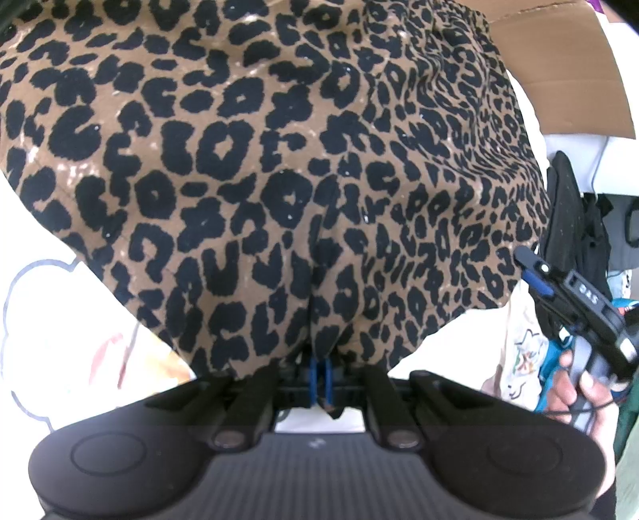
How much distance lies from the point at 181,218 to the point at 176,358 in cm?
6.2

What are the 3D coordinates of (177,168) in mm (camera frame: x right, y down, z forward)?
(-58, -39, 104)

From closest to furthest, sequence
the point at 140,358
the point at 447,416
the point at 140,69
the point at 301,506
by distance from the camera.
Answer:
the point at 301,506 < the point at 447,416 < the point at 140,69 < the point at 140,358

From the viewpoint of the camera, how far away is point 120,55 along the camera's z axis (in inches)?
2.99

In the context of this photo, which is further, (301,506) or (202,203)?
(202,203)

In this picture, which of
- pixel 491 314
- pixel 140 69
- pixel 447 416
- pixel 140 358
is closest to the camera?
pixel 447 416

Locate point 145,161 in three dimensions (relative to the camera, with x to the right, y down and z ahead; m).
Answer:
(-0.068, -0.040, 0.096)

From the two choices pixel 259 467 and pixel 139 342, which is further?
pixel 139 342

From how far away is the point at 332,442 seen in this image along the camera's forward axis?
0.057 metres

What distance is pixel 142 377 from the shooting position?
10.9 centimetres

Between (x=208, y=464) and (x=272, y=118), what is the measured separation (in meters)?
0.130

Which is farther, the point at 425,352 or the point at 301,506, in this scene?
the point at 425,352

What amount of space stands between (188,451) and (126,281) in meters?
0.077

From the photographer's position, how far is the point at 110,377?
3.96 inches

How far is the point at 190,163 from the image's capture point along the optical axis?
10.7 cm

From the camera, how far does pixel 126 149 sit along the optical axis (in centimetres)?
9.0

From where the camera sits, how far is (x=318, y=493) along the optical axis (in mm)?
42

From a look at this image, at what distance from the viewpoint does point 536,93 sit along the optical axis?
10.02 inches

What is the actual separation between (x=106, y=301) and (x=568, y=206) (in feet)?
1.826

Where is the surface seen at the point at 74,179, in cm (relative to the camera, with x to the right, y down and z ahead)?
(-9.4, -3.2, 7.9)

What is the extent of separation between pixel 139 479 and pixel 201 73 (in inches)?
5.48

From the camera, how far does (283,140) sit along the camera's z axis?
0.124m

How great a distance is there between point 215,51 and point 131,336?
0.129m
